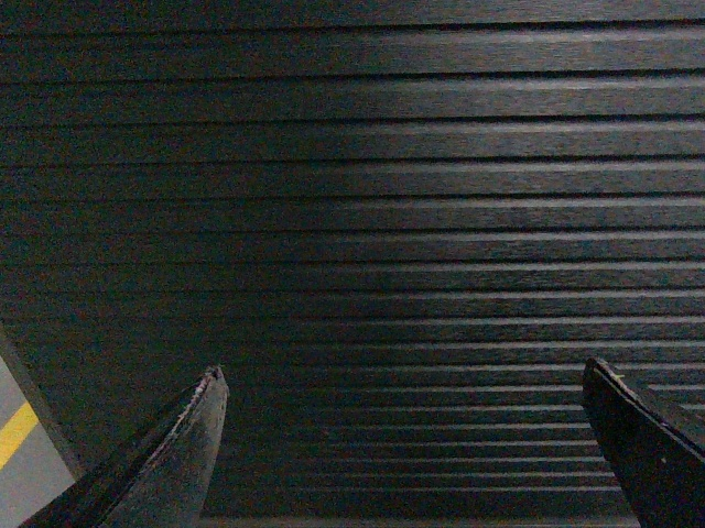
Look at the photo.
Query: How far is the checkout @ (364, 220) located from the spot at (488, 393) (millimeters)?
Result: About 177 millimeters.
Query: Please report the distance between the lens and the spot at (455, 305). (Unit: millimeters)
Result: About 308 millimeters.
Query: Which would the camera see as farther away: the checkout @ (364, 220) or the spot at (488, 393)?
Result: The spot at (488, 393).
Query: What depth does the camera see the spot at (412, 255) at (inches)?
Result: About 11.4 inches.
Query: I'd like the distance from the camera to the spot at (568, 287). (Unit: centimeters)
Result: About 30.2 centimeters.
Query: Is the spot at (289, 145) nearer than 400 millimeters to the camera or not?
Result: Yes.
